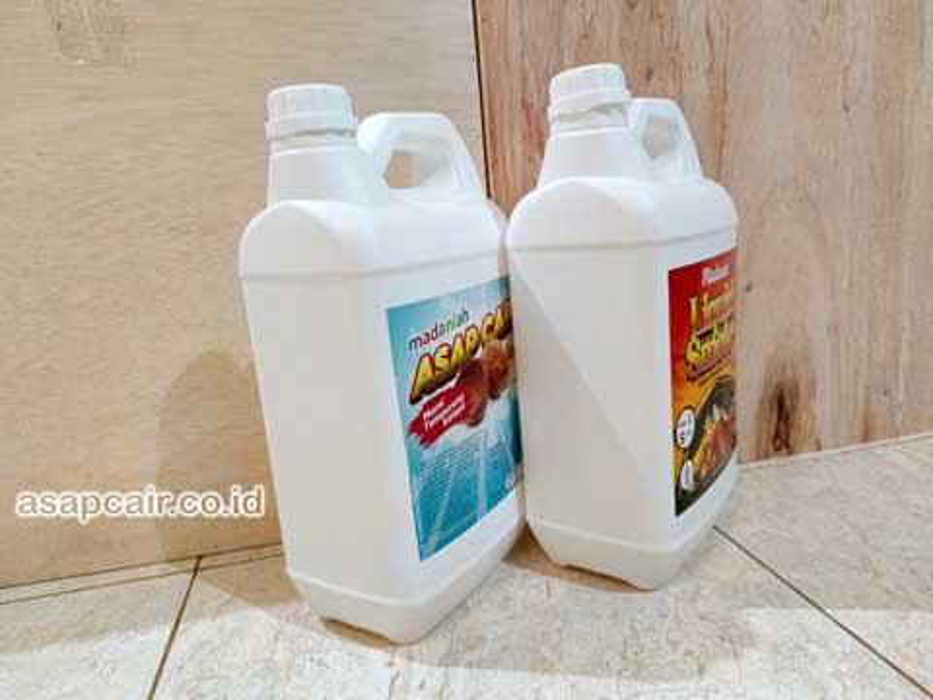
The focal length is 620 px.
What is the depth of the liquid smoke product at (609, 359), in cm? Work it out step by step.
Edge pixels: (616, 63), (616, 580)
Real span ≈ 36.2 cm
Apparent span = 580 - 63 = 517 px
Distance = focal length × real span / apparent span = 620 × 36.2 / 517 = 43.4 cm
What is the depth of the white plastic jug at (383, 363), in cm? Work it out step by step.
Edge pixels: (344, 88), (380, 635)
Real span ≈ 35.8 cm
Apparent span = √((380 - 344)² + (635 - 88)²) = 548 px
Distance = focal length × real span / apparent span = 620 × 35.8 / 548 = 40.5 cm
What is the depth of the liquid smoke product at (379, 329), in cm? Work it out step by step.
Edge pixels: (344, 88), (382, 637)
Real span ≈ 36.0 cm
Apparent span = √((382 - 344)² + (637 - 88)²) = 550 px
Distance = focal length × real span / apparent span = 620 × 36.0 / 550 = 40.6 cm
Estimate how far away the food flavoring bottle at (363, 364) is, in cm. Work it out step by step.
Edge pixels: (346, 93), (387, 639)
Real span ≈ 35.8 cm
Apparent span = √((387 - 346)² + (639 - 93)²) = 548 px
Distance = focal length × real span / apparent span = 620 × 35.8 / 548 = 40.5 cm
